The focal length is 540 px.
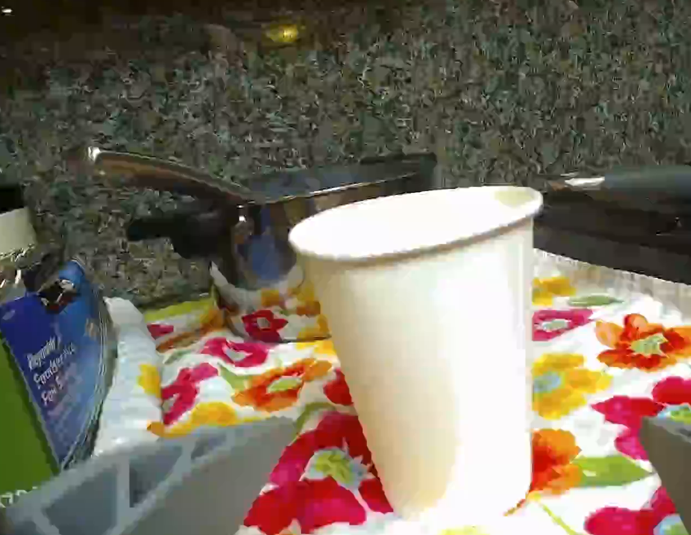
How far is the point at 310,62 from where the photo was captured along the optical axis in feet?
1.999

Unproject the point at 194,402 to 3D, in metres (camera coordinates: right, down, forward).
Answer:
(-0.087, 0.076, 0.314)

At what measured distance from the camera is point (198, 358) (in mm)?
373

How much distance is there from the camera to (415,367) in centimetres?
15.4

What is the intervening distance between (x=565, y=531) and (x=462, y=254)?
0.103m

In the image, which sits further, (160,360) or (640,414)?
(160,360)

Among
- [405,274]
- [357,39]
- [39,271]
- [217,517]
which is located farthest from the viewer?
[357,39]

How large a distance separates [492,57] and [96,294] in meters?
0.541

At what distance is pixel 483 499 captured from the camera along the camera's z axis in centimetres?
17.4

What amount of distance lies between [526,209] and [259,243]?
249mm

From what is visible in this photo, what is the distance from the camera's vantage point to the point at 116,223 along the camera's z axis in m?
0.589

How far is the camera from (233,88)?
23.35 inches

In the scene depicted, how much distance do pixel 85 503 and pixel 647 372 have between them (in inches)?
9.91

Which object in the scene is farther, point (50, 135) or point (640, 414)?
point (50, 135)

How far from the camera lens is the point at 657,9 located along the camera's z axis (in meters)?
0.718

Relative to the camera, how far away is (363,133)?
2.098 feet

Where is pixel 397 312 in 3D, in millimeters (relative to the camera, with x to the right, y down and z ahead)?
(13, 13, 147)

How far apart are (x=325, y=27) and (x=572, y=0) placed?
0.354 metres

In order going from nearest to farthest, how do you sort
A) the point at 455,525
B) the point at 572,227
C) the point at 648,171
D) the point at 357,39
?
the point at 455,525 → the point at 648,171 → the point at 572,227 → the point at 357,39

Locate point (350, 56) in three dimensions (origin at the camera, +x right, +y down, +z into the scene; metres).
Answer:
(0.000, -0.243, 0.618)

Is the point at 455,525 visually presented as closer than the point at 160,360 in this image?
Yes

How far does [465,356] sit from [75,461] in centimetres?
21.6

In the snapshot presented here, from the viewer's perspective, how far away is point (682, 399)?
0.214 metres
